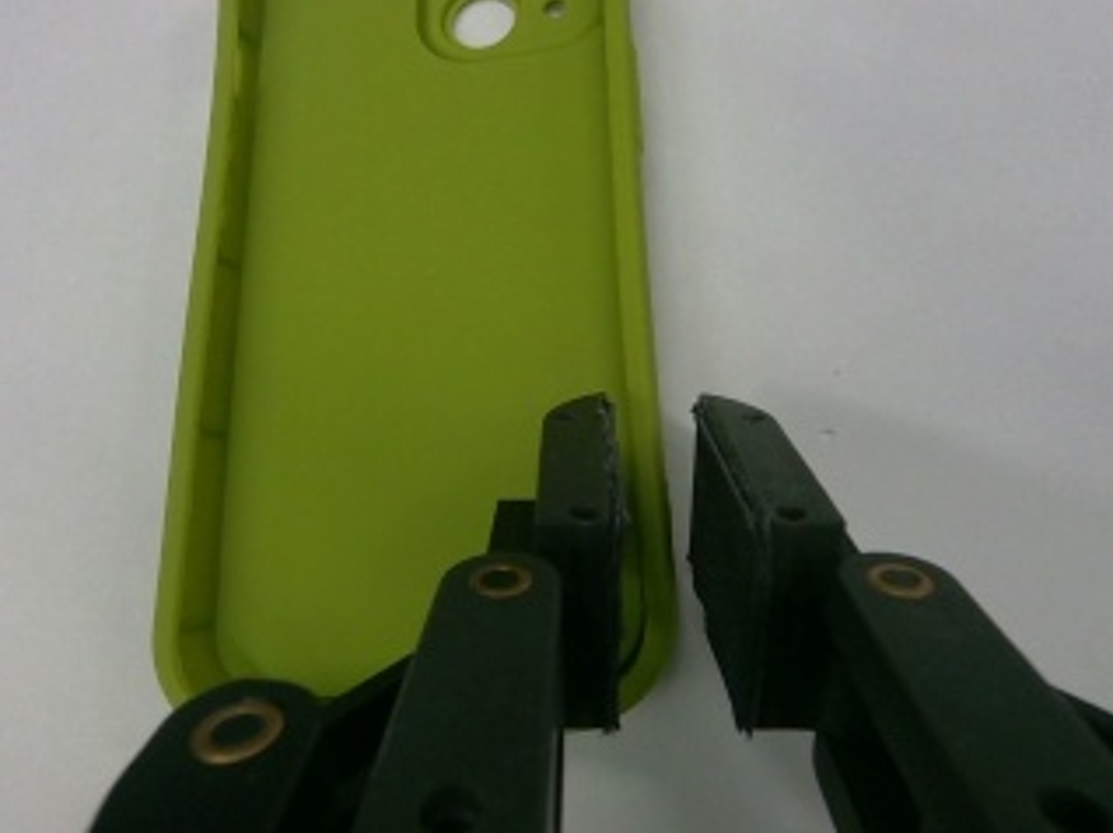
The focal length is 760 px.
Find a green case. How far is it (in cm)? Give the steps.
Location: (421, 295)
Edge pixels: (187, 348), (652, 348)
Apparent size = 652 - 187 = 465 px
Actual size ≈ 7.8 cm
Depth = focal length * actual size / apparent size = 760 * 7.8 / 465 = 12.7 cm
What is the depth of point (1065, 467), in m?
0.111
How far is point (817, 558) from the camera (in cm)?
7.0
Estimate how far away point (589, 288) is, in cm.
12.7
